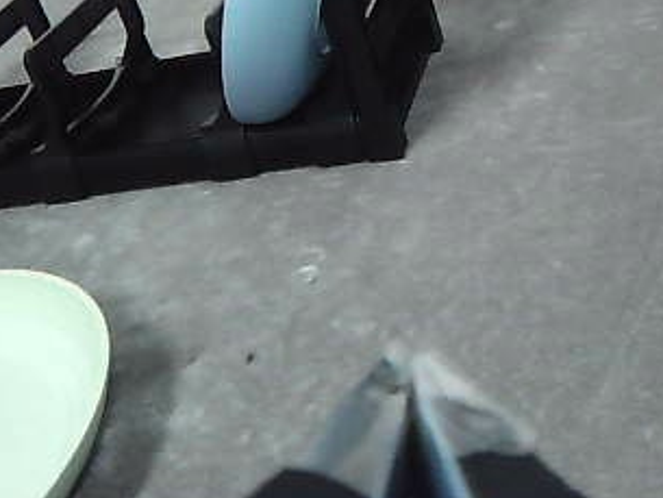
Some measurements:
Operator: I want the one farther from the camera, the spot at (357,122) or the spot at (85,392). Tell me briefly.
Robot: The spot at (357,122) lies farther out.
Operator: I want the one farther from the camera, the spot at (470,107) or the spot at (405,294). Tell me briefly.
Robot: The spot at (470,107) lies farther out.
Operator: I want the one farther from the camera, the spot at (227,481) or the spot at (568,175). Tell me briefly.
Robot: The spot at (568,175) lies farther out.
